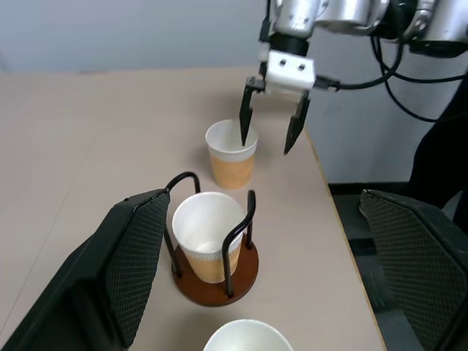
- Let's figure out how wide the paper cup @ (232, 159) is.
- 6.2 centimetres
